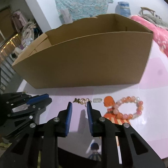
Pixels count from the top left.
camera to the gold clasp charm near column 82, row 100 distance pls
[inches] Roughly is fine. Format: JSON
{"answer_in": 6}
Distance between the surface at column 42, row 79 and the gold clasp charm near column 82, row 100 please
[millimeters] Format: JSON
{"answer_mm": 107}
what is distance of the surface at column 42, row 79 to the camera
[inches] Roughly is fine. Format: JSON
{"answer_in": 7}
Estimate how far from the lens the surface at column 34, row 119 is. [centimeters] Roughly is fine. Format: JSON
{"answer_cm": 11}
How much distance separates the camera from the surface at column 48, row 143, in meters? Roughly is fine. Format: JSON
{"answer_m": 0.04}
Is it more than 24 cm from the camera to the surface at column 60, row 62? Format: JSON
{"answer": false}
